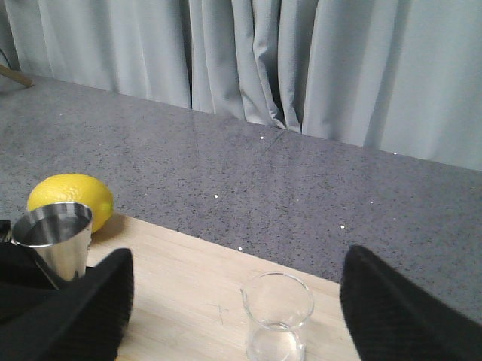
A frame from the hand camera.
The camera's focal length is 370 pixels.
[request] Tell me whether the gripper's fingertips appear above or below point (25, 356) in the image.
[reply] Above
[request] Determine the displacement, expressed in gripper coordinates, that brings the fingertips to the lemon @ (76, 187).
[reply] 6.2 inches to the left, 2.7 inches down, 9.2 inches forward
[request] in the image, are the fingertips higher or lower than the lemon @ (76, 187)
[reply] Lower
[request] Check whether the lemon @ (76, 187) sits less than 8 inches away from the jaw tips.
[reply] No
